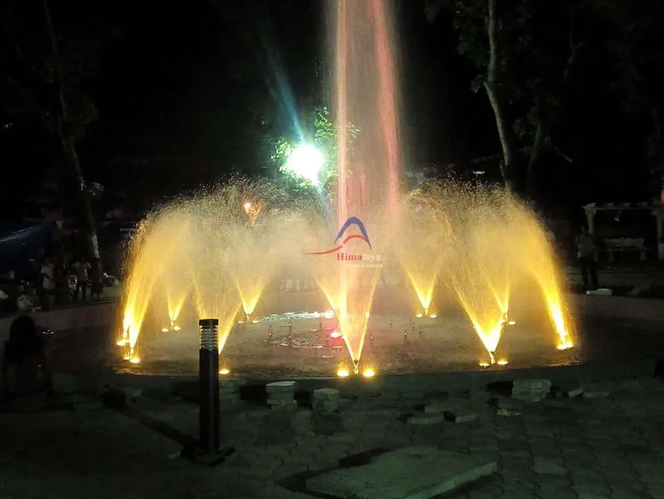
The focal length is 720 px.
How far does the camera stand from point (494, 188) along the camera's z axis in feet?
98.5

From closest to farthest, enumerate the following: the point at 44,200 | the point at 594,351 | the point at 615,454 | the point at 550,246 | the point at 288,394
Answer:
1. the point at 615,454
2. the point at 288,394
3. the point at 594,351
4. the point at 550,246
5. the point at 44,200

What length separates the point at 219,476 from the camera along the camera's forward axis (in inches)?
228

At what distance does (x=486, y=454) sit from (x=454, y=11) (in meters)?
24.2

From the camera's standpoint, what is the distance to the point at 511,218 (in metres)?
22.0

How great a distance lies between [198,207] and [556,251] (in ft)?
44.1

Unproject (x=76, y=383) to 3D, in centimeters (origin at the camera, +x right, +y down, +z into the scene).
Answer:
(-317, 165, 899)

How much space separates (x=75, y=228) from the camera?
31.6 meters

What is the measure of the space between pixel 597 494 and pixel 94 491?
3.75 meters

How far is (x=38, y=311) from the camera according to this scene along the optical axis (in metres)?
15.2

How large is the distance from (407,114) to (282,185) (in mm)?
7128

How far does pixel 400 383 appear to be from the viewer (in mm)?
8500

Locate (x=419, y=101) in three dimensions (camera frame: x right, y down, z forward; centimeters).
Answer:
(381, -644, 3147)

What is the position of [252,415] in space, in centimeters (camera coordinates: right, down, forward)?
(-84, 176, 768)

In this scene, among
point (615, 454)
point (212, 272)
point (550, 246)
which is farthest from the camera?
point (550, 246)

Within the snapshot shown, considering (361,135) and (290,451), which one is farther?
(361,135)

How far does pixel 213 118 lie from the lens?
30.7 m

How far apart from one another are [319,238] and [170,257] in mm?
5953

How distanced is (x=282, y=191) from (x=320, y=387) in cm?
1970

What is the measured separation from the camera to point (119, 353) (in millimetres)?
11980

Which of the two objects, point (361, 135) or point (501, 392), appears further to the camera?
point (361, 135)

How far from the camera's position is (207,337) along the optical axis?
633cm

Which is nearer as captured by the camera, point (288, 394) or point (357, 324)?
point (288, 394)
